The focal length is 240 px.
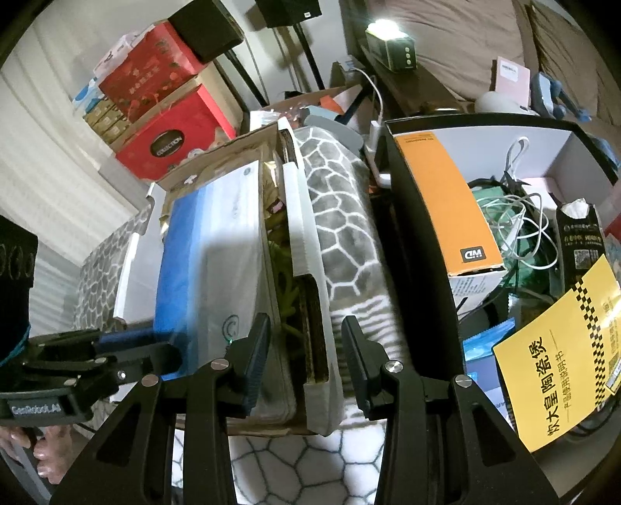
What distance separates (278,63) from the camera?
73.9 cm

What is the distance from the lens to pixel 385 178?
0.412 meters

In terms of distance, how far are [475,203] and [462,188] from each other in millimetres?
15

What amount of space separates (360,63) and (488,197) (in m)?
0.732

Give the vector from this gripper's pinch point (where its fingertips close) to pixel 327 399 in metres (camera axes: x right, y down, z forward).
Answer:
(0.008, 0.026, -0.038)

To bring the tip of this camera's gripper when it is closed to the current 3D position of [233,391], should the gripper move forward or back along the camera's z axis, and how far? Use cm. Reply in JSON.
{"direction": "back", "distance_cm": 5.9}

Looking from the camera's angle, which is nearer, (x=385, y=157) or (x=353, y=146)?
(x=385, y=157)

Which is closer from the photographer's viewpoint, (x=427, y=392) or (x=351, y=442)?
(x=427, y=392)

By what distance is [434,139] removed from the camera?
164 mm

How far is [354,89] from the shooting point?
1.810 ft

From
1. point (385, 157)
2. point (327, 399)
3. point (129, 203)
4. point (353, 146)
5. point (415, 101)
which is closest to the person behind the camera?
point (327, 399)

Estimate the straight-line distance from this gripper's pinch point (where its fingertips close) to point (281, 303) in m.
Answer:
0.019

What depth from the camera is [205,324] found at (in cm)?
13.6

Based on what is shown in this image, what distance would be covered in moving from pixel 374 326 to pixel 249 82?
2.791ft

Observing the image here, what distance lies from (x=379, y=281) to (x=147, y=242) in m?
0.232

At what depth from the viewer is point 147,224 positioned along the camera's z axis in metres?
0.221

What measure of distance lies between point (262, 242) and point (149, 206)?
312mm

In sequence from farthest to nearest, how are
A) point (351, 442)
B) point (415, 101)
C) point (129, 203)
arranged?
point (129, 203) → point (415, 101) → point (351, 442)

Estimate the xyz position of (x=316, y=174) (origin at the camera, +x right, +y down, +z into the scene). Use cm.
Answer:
(1.1, -8.8, 23.9)

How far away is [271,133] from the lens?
0.700ft

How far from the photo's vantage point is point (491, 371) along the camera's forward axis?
4.62 inches

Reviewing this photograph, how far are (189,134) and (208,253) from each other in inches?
21.84

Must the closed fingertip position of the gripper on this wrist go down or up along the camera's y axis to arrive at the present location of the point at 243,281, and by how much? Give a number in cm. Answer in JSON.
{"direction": "up", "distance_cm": 2.2}

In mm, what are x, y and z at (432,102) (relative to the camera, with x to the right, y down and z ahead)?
(194, -238, 269)

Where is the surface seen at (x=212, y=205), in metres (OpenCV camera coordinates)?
(-0.077, -0.043, 0.181)

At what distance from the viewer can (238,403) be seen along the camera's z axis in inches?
2.55
